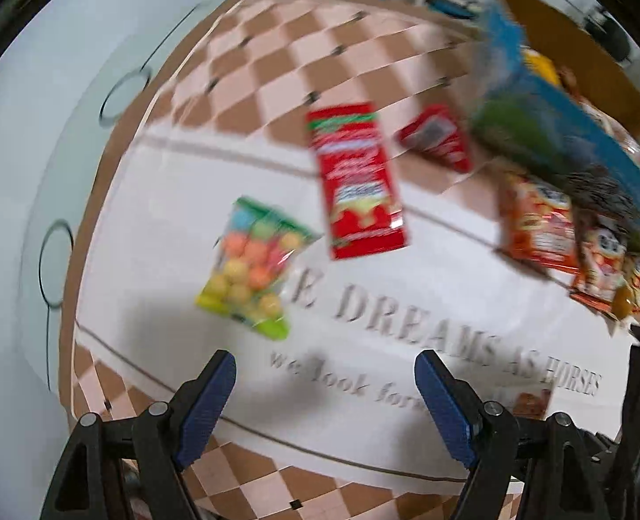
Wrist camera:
What depth would a depth sensor at the camera report for the long red packet?
=> 220 millimetres
please estimate depth for the surface at (x=353, y=495)
=> 194 millimetres
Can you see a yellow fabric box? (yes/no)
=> no
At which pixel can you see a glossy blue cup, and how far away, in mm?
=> not visible
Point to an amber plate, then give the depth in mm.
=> can't see any amber plate
